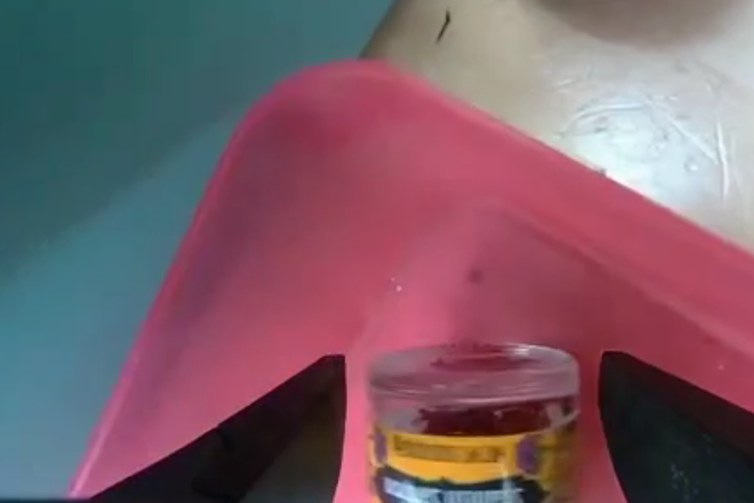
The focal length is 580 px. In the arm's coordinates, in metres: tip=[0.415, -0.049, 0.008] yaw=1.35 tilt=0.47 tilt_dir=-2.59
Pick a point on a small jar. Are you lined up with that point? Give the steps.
Small jar: pixel (473, 441)
Where the gripper would land: (473, 376)
Offset right in the picture ≈ 0.003 m
Offset up in the picture ≈ -0.008 m
Picture right, in the arm's axes = (cos(yaw), sin(yaw)) = (cos(1.35), sin(1.35)) = (0.219, 0.976)
Picture up, in the arm's axes = (-sin(yaw), cos(yaw)) = (-0.976, 0.219)
Move = offset right · picture right + offset up · picture up = 0.003 · (0.219, 0.976) + (-0.008) · (-0.976, 0.219) = (0.008, 0.001) m
New position = tip + move = (0.415, -0.049) + (0.008, 0.001) = (0.423, -0.048) m
Length of the move = √(0.008² + 0.001²) = 0.008 m
Lined up (within 0.02 m)? 0.008 < 0.02, so yes
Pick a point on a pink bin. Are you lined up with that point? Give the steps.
Pink bin: pixel (402, 227)
Where the gripper would land: (473, 376)
Offset right in the picture ≈ -0.022 m
Offset up in the picture ≈ 0.030 m
Picture right, in the arm's axes = (cos(yaw), sin(yaw)) = (cos(1.35), sin(1.35)) = (0.219, 0.976)
Picture up, in the arm's axes = (-sin(yaw), cos(yaw)) = (-0.976, 0.219)
Move = offset right · picture right + offset up · picture up = -0.022 · (0.219, 0.976) + 0.030 · (-0.976, 0.219) = (-0.034, -0.015) m
New position = tip + move = (0.415, -0.049) + (-0.034, -0.015) = (0.381, -0.064) m
Length of the move = √((-0.034)² + (-0.015)²) = 0.037 m
Lined up (within 0.02 m)? 0.037 ≥ 0.02, so no
